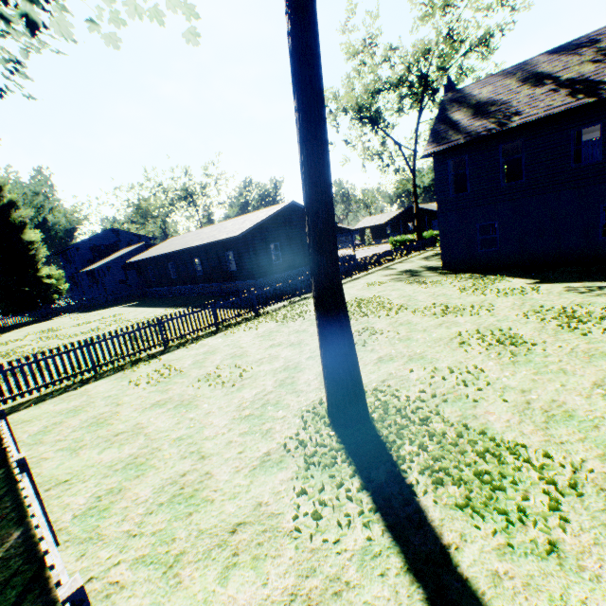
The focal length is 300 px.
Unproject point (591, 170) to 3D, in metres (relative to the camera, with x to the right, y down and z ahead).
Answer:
(13.11, -6.01, 13.78)

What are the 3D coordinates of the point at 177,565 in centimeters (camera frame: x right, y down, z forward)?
(-137, 287, 331)

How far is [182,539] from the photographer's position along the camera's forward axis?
362 centimetres

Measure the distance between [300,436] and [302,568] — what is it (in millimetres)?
2129

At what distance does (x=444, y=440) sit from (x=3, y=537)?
6282 mm

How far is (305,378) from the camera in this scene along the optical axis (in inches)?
289

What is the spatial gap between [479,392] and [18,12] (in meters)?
13.6

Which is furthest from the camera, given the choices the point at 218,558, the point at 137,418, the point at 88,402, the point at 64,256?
the point at 64,256

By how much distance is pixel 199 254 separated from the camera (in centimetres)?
2703

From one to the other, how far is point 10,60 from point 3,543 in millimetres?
16265

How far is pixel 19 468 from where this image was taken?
355cm

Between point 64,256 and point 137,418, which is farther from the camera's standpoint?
point 64,256

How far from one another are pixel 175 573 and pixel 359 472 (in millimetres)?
2378

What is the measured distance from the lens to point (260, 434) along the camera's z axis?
542 cm

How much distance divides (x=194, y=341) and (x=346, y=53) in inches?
1065

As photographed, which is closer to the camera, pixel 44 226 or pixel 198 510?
pixel 198 510

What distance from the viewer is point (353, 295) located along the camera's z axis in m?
16.2

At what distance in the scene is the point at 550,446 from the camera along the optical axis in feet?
13.2

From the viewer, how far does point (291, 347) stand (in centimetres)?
979

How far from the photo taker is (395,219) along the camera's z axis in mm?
61406

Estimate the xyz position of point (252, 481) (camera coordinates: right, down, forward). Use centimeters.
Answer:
(-73, 256, 434)

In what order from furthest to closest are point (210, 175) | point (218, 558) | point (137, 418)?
1. point (210, 175)
2. point (137, 418)
3. point (218, 558)
